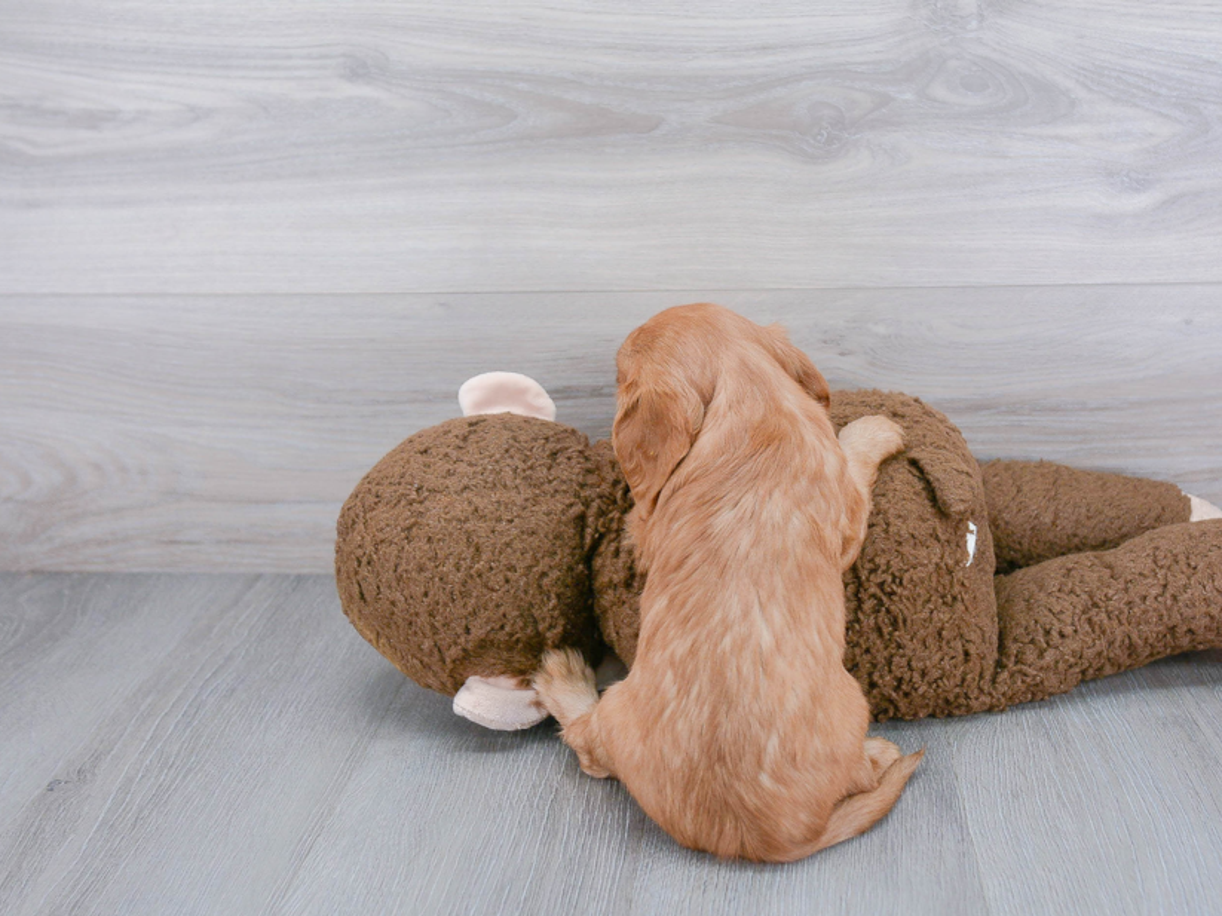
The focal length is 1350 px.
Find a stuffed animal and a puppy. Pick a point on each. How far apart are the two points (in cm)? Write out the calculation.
Stuffed animal: pixel (915, 588), depth ≈ 74.7 cm
Puppy: pixel (735, 599), depth ≈ 66.1 cm
Offset across the image ≈ 10.1 cm
Depth offset = 74.7 - 66.1 = 8.6 cm
Straight-line distance = sqrt(offset across the image^2 + depth offset^2) = sqrt(10.1^2 + 8.6^2) = 13.3 cm
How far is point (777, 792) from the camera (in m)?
0.651
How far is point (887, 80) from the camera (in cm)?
82.6
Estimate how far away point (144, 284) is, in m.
0.905
